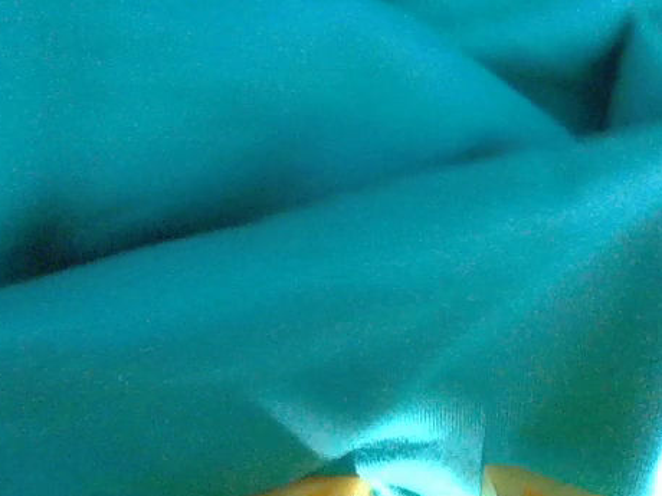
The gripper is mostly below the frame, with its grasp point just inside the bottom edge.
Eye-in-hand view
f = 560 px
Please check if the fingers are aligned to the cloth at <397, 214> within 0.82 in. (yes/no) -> No
